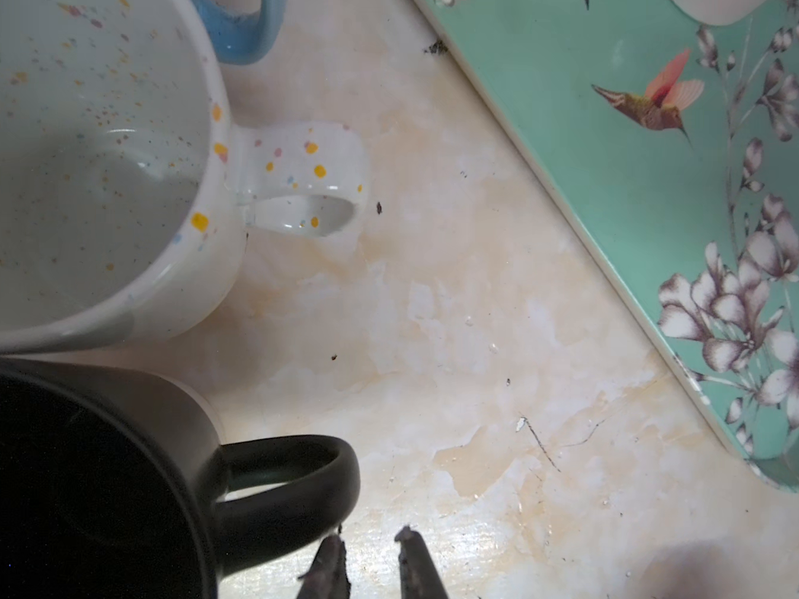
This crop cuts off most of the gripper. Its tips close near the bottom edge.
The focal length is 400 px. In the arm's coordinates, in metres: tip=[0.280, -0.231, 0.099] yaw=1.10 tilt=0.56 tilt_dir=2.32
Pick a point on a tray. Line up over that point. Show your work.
Tray: pixel (726, 152)
Where the gripper would land: (322, 465)
Error right in the picture ≈ 0.228 m
Error up in the picture ≈ 0.155 m
Picture right, in the arm's axes = (cos(yaw), sin(yaw)) = (cos(1.10), sin(1.10)) = (0.454, 0.891)
Picture up, in the arm's axes = (-sin(yaw), cos(yaw)) = (-0.891, 0.454)
Move = error right × picture right + error up × picture up = 0.228 × (0.454, 0.891) + 0.155 × (-0.891, 0.454) = (-0.035, 0.274) m
Target = tip + move = (0.280, -0.231) + (-0.035, 0.274) = (0.245, 0.043) m
Length of the move = √((-0.035)² + 0.274²) = 0.276 m
Lined up already (within 0.02 m)? 0.276 ≥ 0.02, so no
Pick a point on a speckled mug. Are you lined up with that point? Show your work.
Speckled mug: pixel (35, 184)
Where the gripper would land: (322, 465)
Error right in the picture ≈ -0.115 m
Error up in the picture ≈ 0.110 m
Picture right, in the arm's axes = (cos(yaw), sin(yaw)) = (cos(1.10), sin(1.10)) = (0.454, 0.891)
Picture up, in the arm's axes = (-sin(yaw), cos(yaw)) = (-0.891, 0.454)
Move = error right × picture right + error up × picture up = -0.115 × (0.454, 0.891) + 0.110 × (-0.891, 0.454) = (-0.150, -0.053) m
Target = tip + move = (0.280, -0.231) + (-0.150, -0.053) = (0.130, -0.284) m
Length of the move = √((-0.150)² + (-0.053)²) = 0.159 m
Lined up (within 0.02 m)? 0.159 ≥ 0.02, so no
